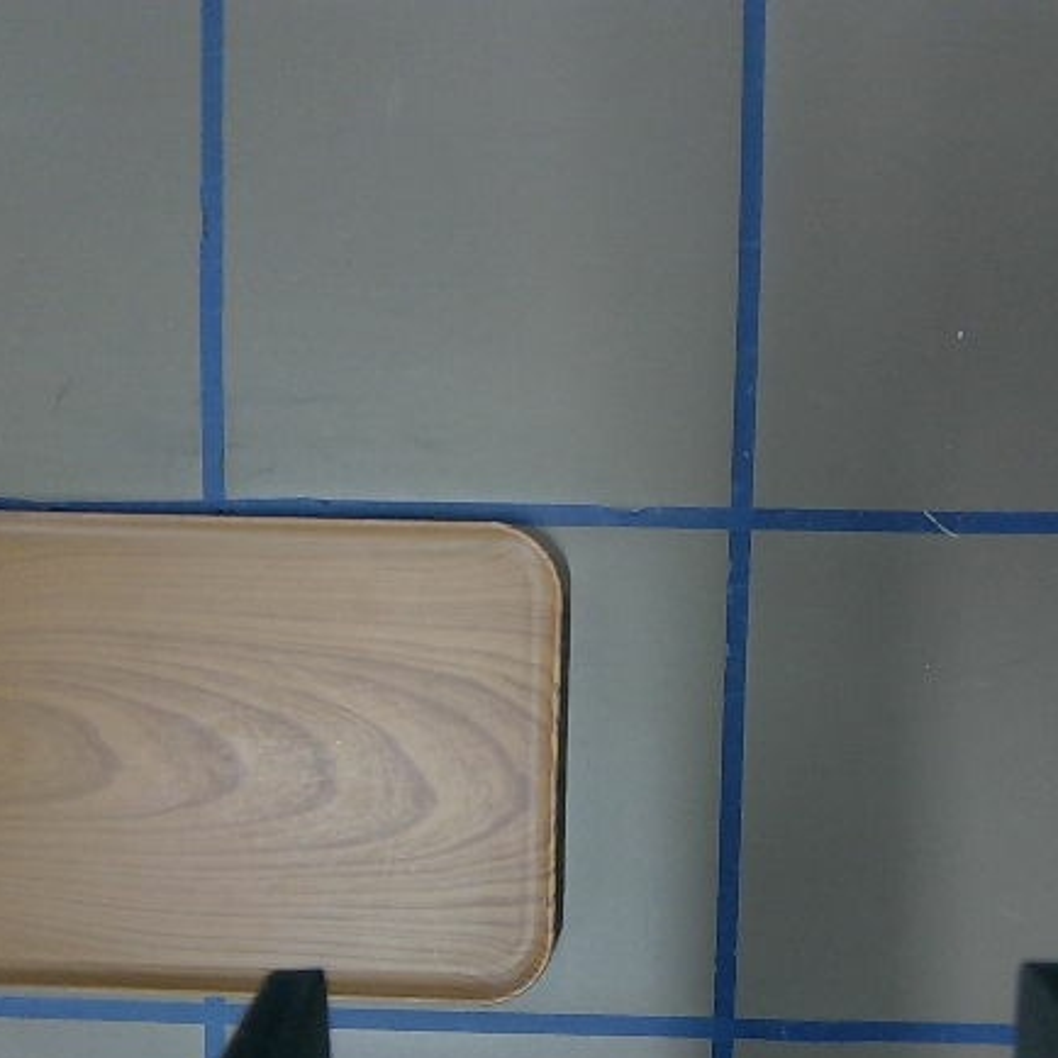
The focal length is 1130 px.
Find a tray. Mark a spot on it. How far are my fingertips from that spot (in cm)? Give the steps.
Where the fingertips would meet: at (664, 994), depth ≈ 16.0 cm
Tray: at (210, 754), depth ≈ 53.0 cm
Forward = object depth − fingertip depth = 53.0 − 16.0 = 37.0 cm
Right of the fingertips ≈ -18.4 cm
Down from the fingertips ≈ 2.0 cm
Distance = √(forward² + right² + down²) = √(37.0² + (-18.4)² + 2.0²) = 41.4 cm
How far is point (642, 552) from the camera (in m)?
0.522
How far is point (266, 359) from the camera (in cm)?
51.8
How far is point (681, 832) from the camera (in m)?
0.531
